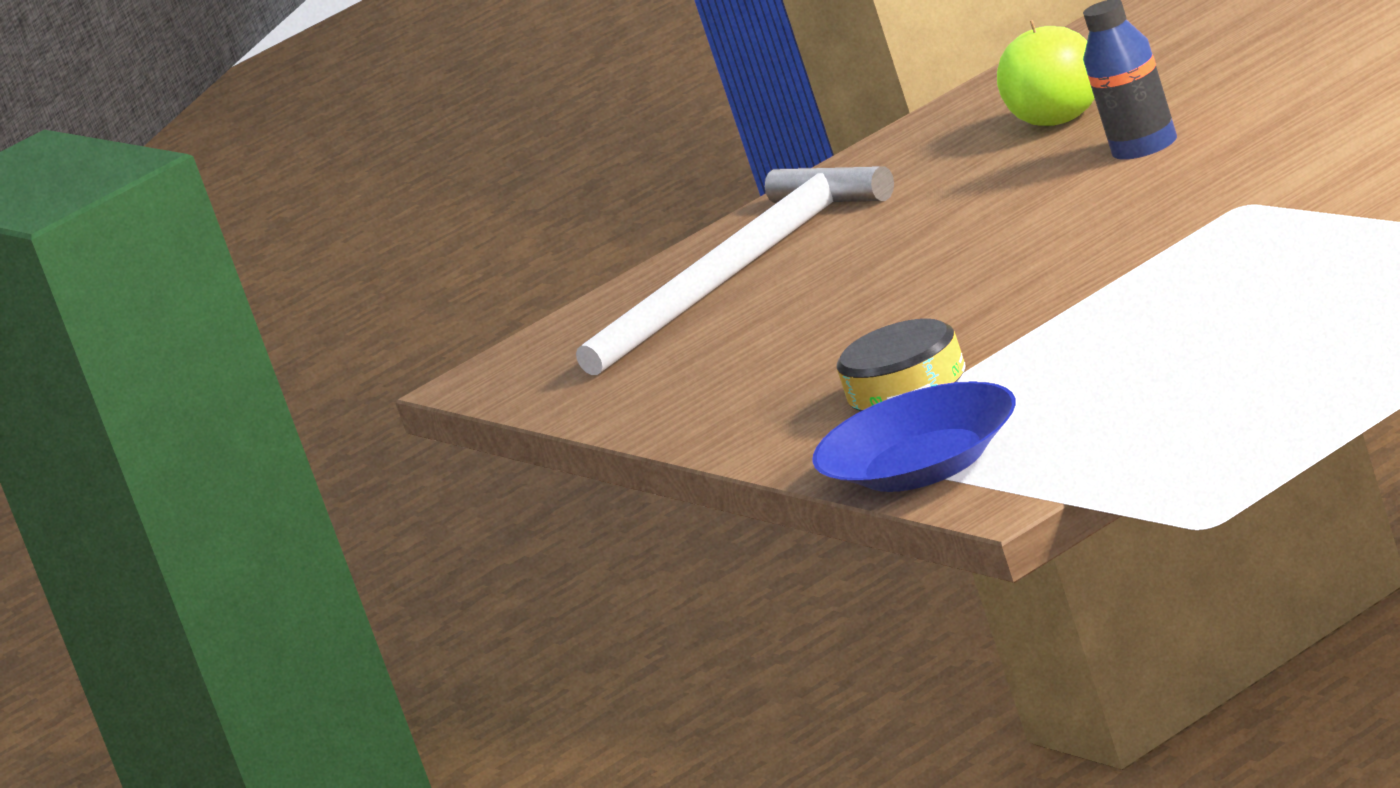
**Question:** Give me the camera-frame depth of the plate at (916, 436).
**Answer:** Roughly 3.44 m.

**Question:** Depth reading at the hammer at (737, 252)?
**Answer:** That's 3.85 m.

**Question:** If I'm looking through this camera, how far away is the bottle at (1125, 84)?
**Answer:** About 3.80 m.

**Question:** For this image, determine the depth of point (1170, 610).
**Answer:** Maybe 4.87 m.

